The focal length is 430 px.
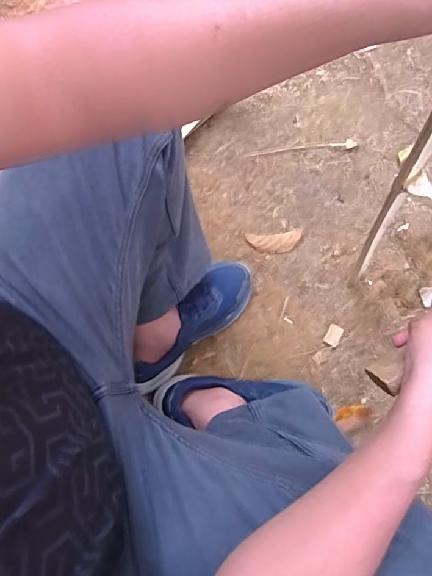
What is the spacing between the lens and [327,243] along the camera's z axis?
832 millimetres

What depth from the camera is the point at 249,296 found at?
2.657 feet

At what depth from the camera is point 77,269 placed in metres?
0.479

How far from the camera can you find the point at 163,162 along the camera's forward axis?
0.481 meters

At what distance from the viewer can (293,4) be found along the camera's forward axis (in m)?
0.249

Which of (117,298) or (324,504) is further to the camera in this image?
(117,298)

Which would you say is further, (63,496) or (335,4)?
(63,496)

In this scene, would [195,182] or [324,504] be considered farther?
[195,182]

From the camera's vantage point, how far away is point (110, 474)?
0.373 meters

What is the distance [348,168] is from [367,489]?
0.688 metres

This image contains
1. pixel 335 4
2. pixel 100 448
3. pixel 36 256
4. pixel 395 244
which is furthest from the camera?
pixel 395 244

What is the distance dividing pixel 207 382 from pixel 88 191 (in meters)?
0.370

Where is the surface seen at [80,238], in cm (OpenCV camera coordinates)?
(-14.7, -5.4, 47.3)

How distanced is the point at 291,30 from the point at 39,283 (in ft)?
1.164

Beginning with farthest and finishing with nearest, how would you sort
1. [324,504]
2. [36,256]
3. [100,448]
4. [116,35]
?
[36,256], [100,448], [324,504], [116,35]

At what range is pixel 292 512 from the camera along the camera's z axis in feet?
1.107

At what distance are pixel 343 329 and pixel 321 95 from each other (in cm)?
48.2

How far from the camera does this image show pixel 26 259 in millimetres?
470

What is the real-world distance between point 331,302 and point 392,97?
463 millimetres

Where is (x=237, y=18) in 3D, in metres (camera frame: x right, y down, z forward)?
(0.013, -0.161, 0.259)

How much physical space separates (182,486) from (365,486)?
0.198 metres

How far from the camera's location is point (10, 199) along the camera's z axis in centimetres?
46.0

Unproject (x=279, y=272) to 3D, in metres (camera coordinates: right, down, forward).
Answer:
(0.121, -0.030, 0.830)
